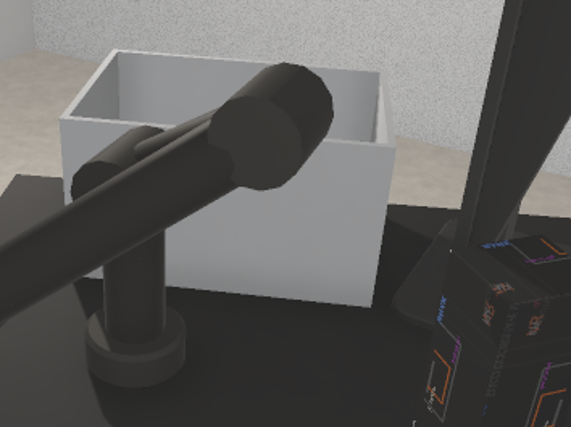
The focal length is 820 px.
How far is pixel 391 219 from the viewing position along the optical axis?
95.7cm

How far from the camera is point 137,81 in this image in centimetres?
90.7

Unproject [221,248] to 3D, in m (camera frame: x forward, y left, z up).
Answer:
(0.779, 0.061, -0.034)

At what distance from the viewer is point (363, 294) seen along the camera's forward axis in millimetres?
794

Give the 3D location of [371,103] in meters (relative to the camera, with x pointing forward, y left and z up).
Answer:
(0.905, -0.093, 0.119)

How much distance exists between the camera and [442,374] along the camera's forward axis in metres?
0.547

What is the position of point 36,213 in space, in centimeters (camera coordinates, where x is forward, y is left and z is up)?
(90.7, 28.2, 0.0)

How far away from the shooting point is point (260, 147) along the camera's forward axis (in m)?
0.530

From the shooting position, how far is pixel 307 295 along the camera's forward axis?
0.799 m

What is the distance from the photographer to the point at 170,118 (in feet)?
3.040

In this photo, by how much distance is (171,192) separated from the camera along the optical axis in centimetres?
54.6

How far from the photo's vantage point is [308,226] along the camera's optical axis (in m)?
0.762
